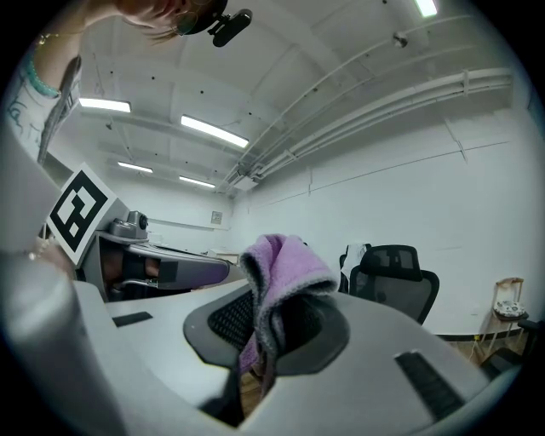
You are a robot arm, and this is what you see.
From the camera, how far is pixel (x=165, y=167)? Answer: 329.5 centimetres
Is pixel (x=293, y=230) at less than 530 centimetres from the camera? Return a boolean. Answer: true
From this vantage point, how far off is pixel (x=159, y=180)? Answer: 386.8 centimetres
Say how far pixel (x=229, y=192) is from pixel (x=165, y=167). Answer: 266.6 centimetres
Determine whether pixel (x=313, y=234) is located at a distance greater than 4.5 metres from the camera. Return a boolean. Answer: false
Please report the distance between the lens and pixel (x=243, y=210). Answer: 469.2 centimetres
